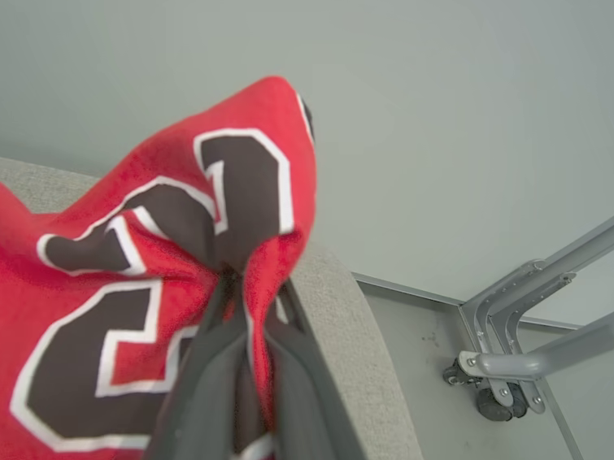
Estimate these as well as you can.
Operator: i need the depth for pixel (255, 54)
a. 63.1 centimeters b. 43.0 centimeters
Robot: b.
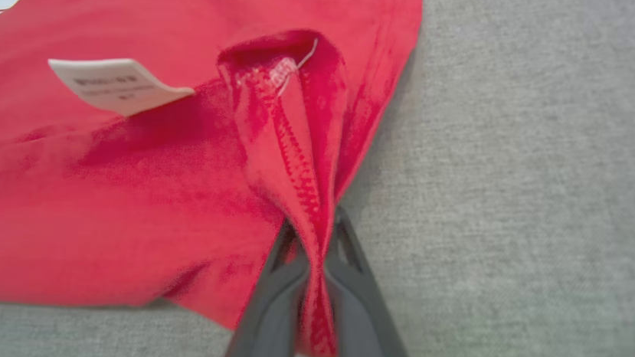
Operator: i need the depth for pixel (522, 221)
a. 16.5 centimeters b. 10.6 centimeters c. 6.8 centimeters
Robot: b.
